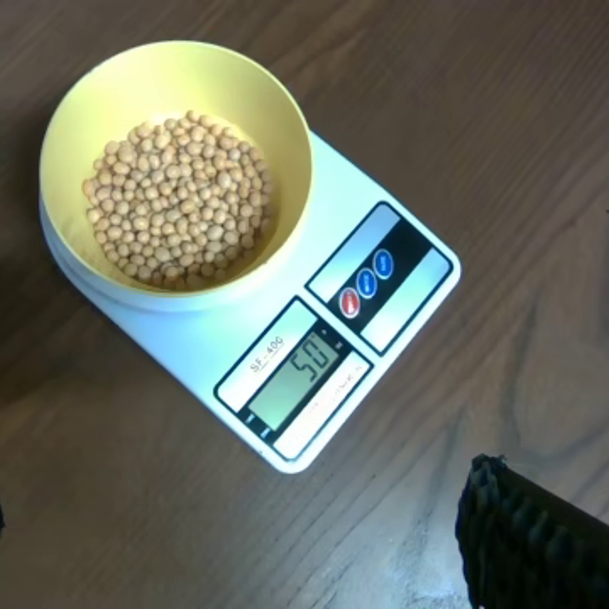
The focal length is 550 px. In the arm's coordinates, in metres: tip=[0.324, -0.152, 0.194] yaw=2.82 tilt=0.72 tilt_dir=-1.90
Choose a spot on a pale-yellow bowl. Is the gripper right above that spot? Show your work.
Pale-yellow bowl: at (164, 78)
Going straight down, the gripper lands at: (224, 469)
Offset right in the image ≈ -0.033 m
Offset up in the image ≈ 0.185 m
Image right, in the arm's axes = (cos(yaw), sin(yaw)) = (cos(2.82), sin(2.82)) = (-0.949, 0.316)
Image up, in the arm's axes = (-sin(yaw), cos(yaw)) = (-0.316, -0.949)
Move = offset right × image right + offset up × image up = -0.033 × (-0.949, 0.316) + 0.185 × (-0.316, -0.949) = (-0.027, -0.186) m
Target = tip + move = (0.324, -0.152) + (-0.027, -0.186) = (0.297, -0.338) m
Distance to move = √((-0.027)² + (-0.186)²) = 0.188 m
Lined up (within 0.02 m)? 0.188 ≥ 0.02, so no
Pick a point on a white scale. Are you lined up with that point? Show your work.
White scale: at (281, 356)
Going straight down, the gripper lands at: (224, 469)
Offset right in the image ≈ 0.028 m
Offset up in the image ≈ 0.058 m
Image right, in the arm's axes = (cos(yaw), sin(yaw)) = (cos(2.82), sin(2.82)) = (-0.949, 0.316)
Image up, in the arm's axes = (-sin(yaw), cos(yaw)) = (-0.316, -0.949)
Move = offset right × image right + offset up × image up = 0.028 × (-0.949, 0.316) + 0.058 × (-0.316, -0.949) = (-0.045, -0.046) m
Target = tip + move = (0.324, -0.152) + (-0.045, -0.046) = (0.279, -0.198) m
Distance to move = √((-0.045)² + (-0.046)²) = 0.064 m
Lined up (within 0.02 m)? 0.064 ≥ 0.02, so no
